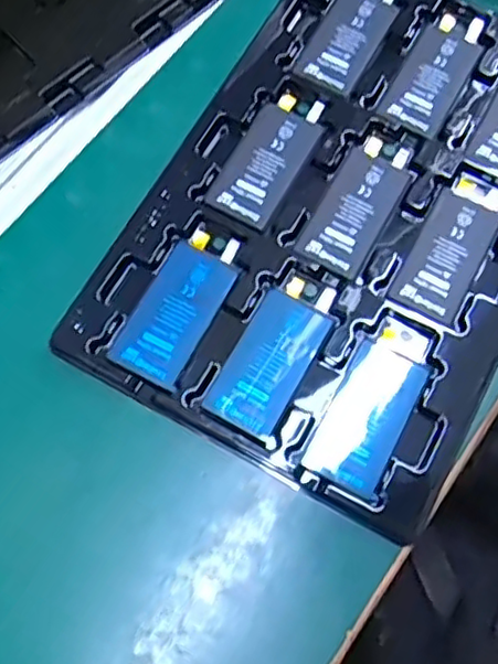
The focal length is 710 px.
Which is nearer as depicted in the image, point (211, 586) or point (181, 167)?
point (211, 586)

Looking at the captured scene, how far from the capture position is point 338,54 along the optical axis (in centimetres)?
45.2

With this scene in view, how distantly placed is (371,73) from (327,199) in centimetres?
9.4

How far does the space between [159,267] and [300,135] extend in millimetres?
122

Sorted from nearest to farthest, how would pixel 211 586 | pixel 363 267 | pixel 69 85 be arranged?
pixel 211 586 < pixel 363 267 < pixel 69 85

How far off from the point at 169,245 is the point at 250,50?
0.140 metres

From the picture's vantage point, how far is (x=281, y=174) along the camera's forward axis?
0.431 m

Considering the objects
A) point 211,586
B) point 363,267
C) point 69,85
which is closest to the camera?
point 211,586

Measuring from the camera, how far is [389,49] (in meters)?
0.454

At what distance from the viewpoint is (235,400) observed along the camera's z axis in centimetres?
40.1

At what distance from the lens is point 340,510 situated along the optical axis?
1.243 feet

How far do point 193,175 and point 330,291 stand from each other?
0.358 ft

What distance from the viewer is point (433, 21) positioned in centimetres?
45.6

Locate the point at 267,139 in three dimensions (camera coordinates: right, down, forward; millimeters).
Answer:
(12, -122, 441)

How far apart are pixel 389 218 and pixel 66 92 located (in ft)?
0.723

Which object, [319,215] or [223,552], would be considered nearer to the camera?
[223,552]

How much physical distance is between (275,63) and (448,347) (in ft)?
0.700

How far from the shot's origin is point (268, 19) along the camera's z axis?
0.458 m

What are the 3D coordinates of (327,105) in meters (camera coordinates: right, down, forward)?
(0.050, -0.145, 0.444)

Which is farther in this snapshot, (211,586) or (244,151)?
(244,151)

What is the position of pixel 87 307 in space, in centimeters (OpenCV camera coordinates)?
(-9.0, -1.5, 40.9)

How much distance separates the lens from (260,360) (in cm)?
40.8

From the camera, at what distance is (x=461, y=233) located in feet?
1.363
